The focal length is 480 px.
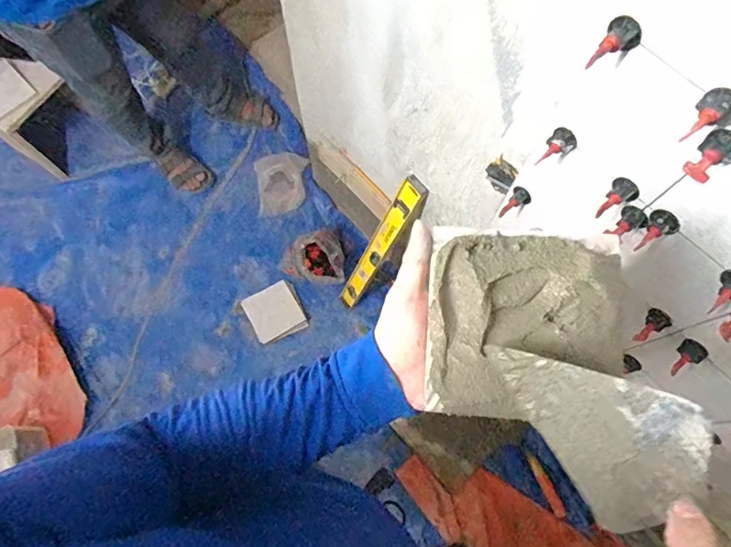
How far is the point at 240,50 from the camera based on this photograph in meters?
1.699

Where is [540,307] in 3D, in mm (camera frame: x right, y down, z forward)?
(135, 26, 373)

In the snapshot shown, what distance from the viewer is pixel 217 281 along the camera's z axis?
5.151 ft

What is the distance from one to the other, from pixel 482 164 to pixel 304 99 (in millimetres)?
660

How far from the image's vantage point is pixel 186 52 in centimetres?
170.3

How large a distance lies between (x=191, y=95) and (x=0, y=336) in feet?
3.217

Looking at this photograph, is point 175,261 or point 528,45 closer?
point 528,45

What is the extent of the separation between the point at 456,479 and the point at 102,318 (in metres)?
1.187

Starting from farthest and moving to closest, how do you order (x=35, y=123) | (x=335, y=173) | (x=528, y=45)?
(x=35, y=123), (x=335, y=173), (x=528, y=45)

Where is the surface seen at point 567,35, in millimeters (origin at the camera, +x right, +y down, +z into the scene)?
(217, -255, 517)

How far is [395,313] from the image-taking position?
1.286 feet

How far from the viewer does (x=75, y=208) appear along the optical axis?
1608 mm

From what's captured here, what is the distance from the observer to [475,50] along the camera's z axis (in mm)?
634

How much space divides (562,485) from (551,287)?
116.9 centimetres

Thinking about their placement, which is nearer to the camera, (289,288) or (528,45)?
(528,45)

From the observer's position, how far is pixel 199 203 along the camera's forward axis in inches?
64.71

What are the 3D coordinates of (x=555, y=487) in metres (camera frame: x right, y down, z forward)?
(0.523, 0.589, 1.327)

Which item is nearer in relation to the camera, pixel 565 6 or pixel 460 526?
pixel 565 6

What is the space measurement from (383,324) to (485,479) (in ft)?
3.857

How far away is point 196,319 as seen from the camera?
1.548 meters

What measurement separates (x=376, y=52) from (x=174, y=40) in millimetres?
1367

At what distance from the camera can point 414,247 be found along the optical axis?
0.393 meters

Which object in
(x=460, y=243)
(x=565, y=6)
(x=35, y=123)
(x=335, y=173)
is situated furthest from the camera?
(x=35, y=123)
